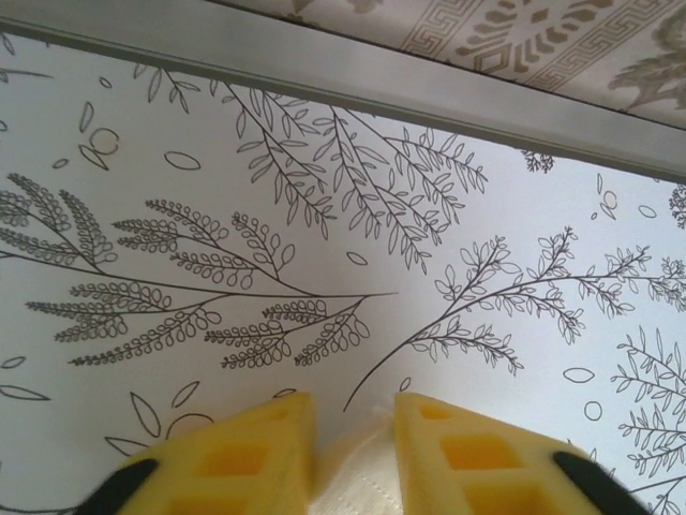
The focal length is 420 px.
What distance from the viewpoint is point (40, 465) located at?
7.9cm

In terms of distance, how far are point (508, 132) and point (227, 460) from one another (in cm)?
13.4

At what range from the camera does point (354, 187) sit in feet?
0.35

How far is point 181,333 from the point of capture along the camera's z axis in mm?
90

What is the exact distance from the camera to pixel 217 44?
0.12 metres

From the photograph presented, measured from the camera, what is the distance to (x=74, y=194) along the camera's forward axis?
88 millimetres

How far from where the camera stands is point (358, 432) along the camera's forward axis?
0.324ft

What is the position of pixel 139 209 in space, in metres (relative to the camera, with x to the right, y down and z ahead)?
(-0.046, -0.011, 0.092)

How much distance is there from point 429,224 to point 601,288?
0.204ft

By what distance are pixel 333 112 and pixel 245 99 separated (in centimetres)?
2.3

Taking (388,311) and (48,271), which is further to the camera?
(388,311)

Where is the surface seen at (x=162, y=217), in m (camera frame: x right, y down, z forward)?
(-0.041, -0.009, 0.093)

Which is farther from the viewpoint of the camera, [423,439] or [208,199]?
[208,199]

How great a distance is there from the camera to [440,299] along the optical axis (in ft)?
0.36

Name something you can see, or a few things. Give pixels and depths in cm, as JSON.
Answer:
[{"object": "cream-white t-shirt", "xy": [354, 481], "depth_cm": 9.7}, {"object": "leaf-printed table cover", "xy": [322, 215], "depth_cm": 10.4}]

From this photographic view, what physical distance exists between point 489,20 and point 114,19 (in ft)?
0.35

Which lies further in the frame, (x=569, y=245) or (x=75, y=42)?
(x=569, y=245)

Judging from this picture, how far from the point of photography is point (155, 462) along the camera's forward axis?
0.06 m
